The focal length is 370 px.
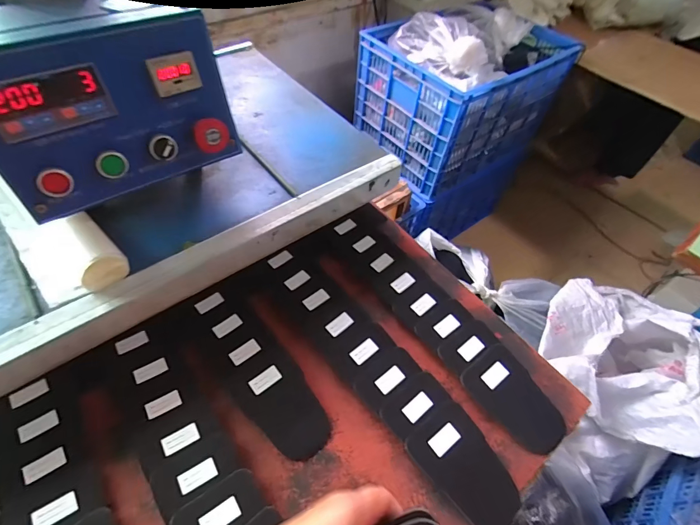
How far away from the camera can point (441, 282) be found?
641 millimetres

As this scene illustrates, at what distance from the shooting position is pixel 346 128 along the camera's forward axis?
0.684m

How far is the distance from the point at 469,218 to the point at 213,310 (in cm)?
137.4

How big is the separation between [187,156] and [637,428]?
122.9cm

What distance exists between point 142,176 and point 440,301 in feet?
1.456

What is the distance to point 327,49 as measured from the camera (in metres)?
1.372

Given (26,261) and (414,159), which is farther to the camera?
(414,159)

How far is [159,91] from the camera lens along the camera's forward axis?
38.7cm

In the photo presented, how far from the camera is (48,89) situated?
33.7 centimetres

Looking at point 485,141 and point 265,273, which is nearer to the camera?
point 265,273

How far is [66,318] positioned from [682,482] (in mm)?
1360

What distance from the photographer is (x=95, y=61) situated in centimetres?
34.7

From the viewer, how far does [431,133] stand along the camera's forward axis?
115.3 cm

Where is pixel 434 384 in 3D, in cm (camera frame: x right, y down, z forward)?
(11.5, 16.7, 50.7)

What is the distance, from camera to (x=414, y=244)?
0.672 m

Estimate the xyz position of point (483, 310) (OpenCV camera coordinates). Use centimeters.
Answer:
(21.2, 7.6, 58.7)

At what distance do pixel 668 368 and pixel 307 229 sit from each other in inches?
44.92

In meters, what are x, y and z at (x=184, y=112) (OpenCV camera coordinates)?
(-0.185, -0.168, 0.413)

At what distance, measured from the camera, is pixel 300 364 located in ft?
1.690

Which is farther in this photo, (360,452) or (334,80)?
(334,80)

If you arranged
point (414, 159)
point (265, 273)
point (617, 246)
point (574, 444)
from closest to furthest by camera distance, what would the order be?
point (265, 273), point (574, 444), point (414, 159), point (617, 246)

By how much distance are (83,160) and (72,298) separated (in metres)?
0.160

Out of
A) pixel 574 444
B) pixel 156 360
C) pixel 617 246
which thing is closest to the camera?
pixel 156 360
